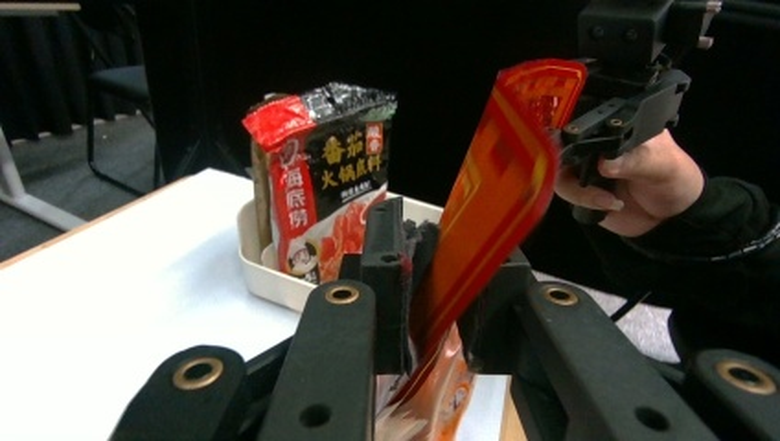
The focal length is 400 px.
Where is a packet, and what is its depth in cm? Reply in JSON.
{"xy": [321, 131], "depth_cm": 35.0}
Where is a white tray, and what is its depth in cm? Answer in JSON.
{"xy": [271, 285], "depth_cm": 39.2}
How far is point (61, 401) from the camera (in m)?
0.30
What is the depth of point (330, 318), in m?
0.07
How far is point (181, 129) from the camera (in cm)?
139.9
